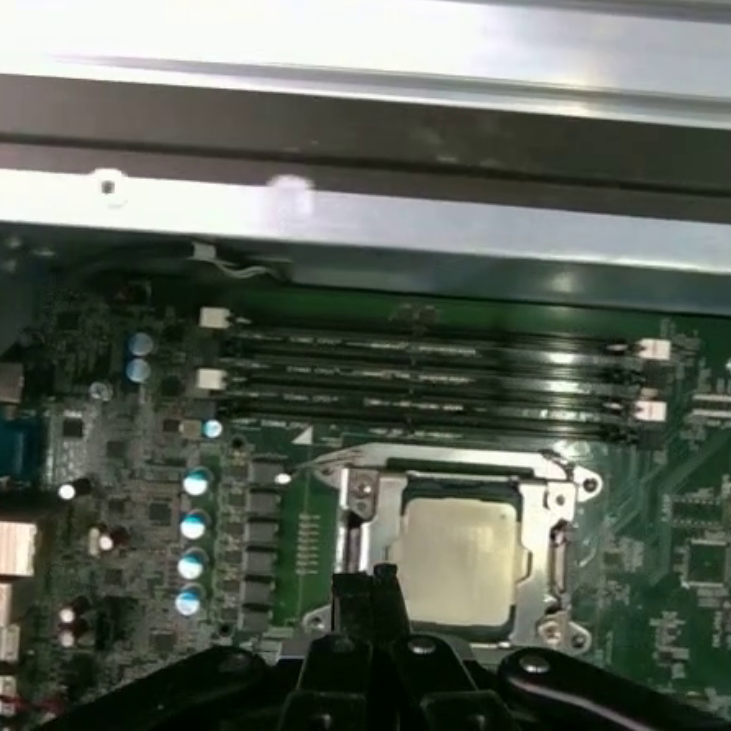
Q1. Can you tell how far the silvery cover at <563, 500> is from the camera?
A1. Looks like 22.6 cm.

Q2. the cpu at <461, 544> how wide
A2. Roughly 4.5 cm.

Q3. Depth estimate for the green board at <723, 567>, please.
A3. Looks like 23.2 cm.

